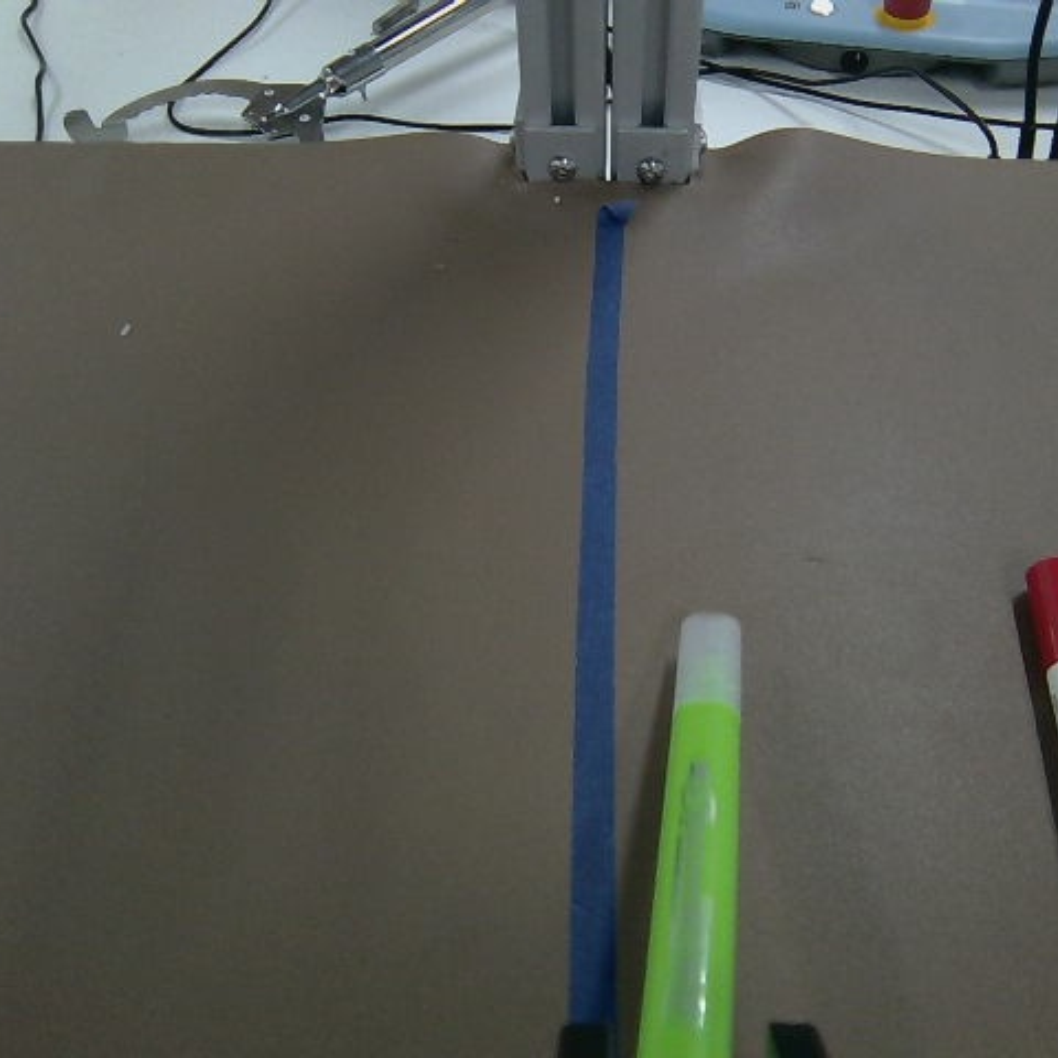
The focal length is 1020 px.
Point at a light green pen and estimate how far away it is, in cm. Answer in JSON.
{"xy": [684, 1023], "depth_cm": 19.9}
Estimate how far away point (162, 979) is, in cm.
21.9
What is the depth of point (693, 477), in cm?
30.5
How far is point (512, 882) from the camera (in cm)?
23.1
